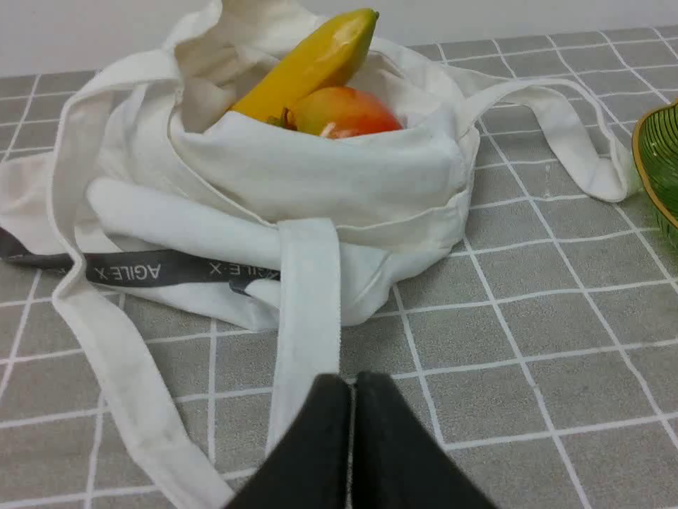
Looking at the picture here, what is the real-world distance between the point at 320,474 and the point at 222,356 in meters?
0.226

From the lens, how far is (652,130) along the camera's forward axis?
389 millimetres

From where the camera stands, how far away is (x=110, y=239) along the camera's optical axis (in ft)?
1.043

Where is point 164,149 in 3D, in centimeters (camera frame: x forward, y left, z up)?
(30.0, 8.2, 4.9)

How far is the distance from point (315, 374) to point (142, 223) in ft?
0.377

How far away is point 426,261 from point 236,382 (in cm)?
11.3

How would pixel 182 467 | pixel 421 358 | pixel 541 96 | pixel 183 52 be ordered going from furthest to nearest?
pixel 541 96, pixel 183 52, pixel 421 358, pixel 182 467

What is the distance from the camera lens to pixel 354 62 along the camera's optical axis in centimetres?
35.8

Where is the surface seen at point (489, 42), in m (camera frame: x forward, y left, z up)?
(0.554, -0.129, 0.182)

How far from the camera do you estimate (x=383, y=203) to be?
0.317 m

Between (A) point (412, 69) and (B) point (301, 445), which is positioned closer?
(B) point (301, 445)

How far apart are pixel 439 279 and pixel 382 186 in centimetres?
6.3

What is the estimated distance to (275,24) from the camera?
16.41 inches

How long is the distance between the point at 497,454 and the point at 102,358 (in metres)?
0.171

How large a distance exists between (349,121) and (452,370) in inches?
5.37

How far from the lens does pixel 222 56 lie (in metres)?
0.395

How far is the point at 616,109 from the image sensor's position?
18.40 inches

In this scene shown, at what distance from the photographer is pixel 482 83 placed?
18.71 inches

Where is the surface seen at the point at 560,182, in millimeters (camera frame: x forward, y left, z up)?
(403, -139, 46)

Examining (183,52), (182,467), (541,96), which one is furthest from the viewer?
(541,96)

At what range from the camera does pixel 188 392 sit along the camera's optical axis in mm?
284

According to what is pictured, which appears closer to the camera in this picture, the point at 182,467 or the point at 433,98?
the point at 182,467

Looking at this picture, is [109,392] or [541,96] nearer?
[109,392]
